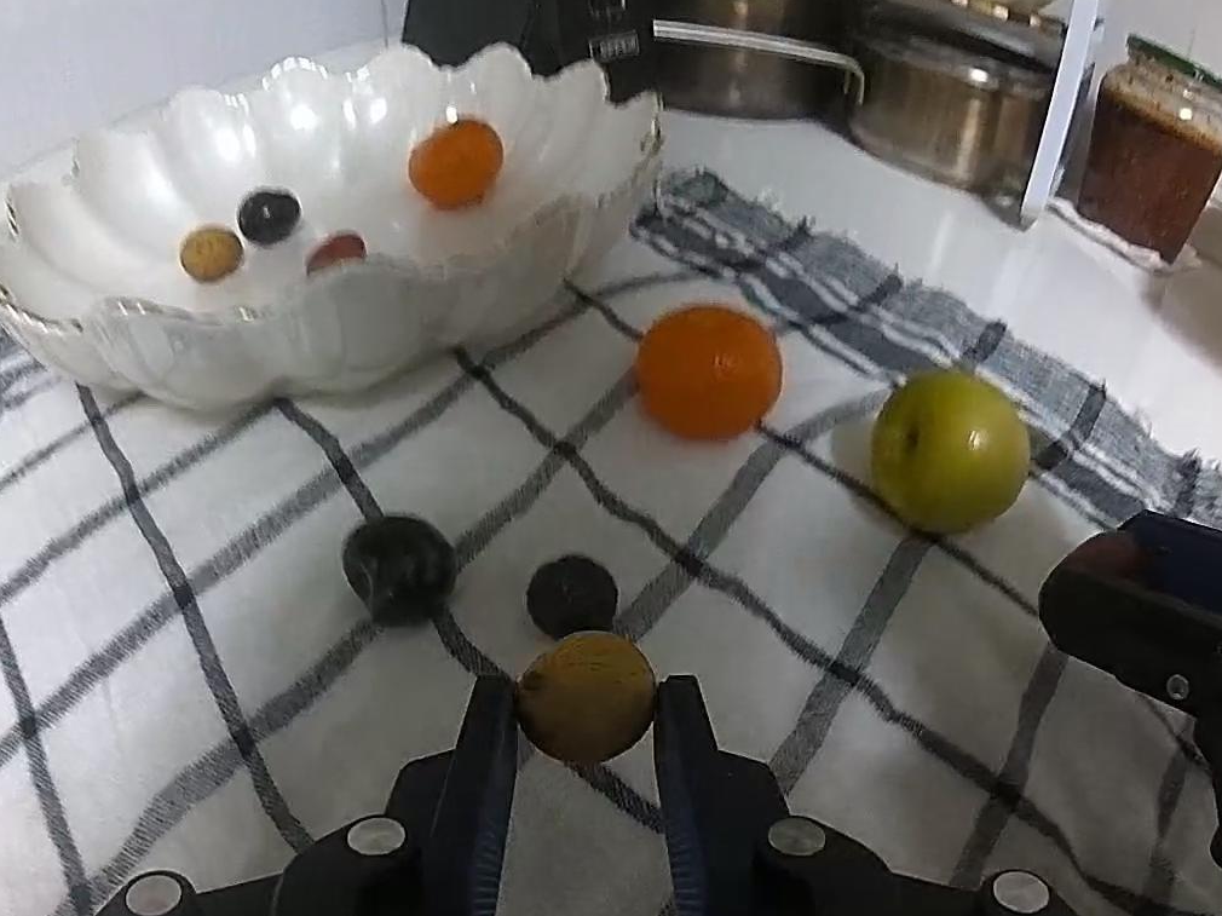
**From the camera's view, which side of the yellow-green fruit @ (952, 442) faces away from the orange fruit @ (703, 364), right or left, so a sideways reach there won't hit the orange fruit @ (703, 364)?**
Right.

**If the right half of the photo were blacked out, could you still see the yellow-green fruit @ (952, 442)?**
No.

**Which side of the frame should the arm head for if it wants to avoid the white scalloped bowl @ (85, 283): left or right?**
Right.

